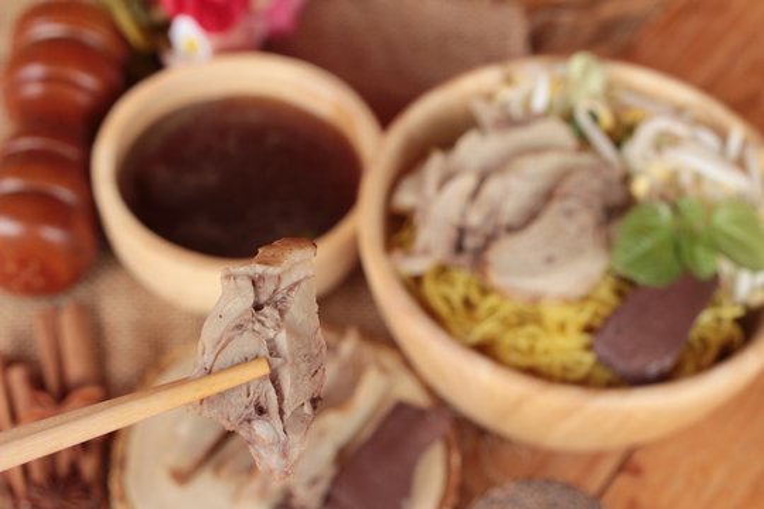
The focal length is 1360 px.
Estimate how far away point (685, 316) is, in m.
0.475
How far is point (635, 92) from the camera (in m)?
0.543
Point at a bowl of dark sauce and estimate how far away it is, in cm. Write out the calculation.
Position in the image: (231, 170)
Endpoints: (101, 212), (378, 125)
Span in pixels = sqrt((378 - 101)^2 + (212 - 125)^2) = 290 px
Physical span: about 11.4 cm
Depth = focal length * physical span / span in pixels = 1360 * 11.4 / 290 = 53.5 cm
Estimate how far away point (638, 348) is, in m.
0.468
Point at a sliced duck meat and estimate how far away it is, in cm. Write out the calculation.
Position in the image: (278, 338)
Endpoints: (263, 468), (272, 245)
Span in pixels = sqrt((272 - 263)^2 + (468 - 245)^2) = 223 px
Physical span: about 6.1 cm
Depth = focal length * physical span / span in pixels = 1360 * 6.1 / 223 = 37.2 cm
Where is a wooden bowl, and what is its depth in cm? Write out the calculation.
Position in the image: (214, 85)
Endpoints: (112, 241), (341, 82)
Span in pixels = sqrt((341 - 112)^2 + (241 - 82)^2) = 279 px
Physical span: about 10.8 cm
Depth = focal length * physical span / span in pixels = 1360 * 10.8 / 279 = 52.6 cm
